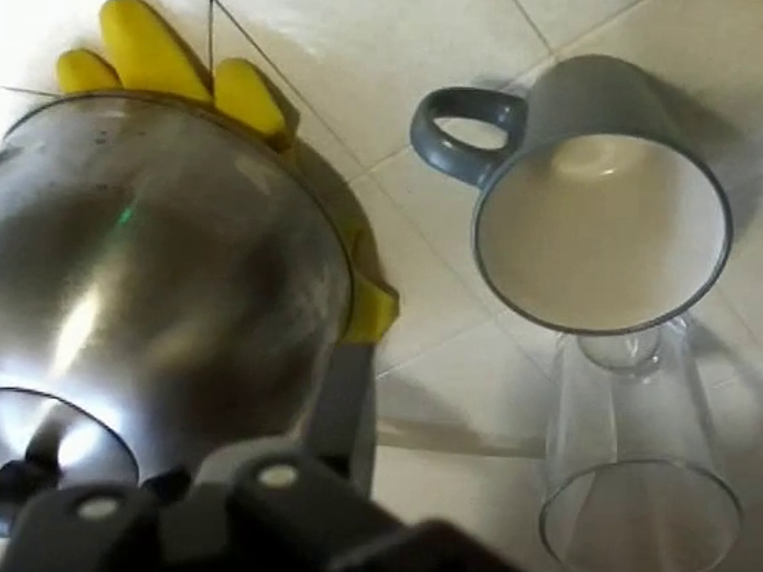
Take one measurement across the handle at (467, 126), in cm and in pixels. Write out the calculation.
True span ~ 4.0 cm
Edges: (448, 175), (483, 89)
Span in the image = sqrt((483 - 448)**2 + (175 - 89)**2) = 93 px
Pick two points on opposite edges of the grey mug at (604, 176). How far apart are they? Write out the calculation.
True span ~ 8.7 cm
Edges: (473, 247), (681, 136)
Span in the image = sqrt((681 - 473)**2 + (247 - 136)**2) = 236 px
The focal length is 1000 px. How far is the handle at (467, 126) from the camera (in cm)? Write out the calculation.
Distance from the camera = focal length * true span / span in the image = 1000 * 4.0 / 93 = 43.0 cm
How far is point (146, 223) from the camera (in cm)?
40.7
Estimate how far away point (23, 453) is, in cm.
41.4
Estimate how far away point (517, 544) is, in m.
0.645
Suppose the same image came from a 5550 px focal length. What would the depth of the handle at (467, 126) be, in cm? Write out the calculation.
Distance from the camera = focal length * true span / span in the image = 5550 * 4.0 / 93 = 238.7 cm
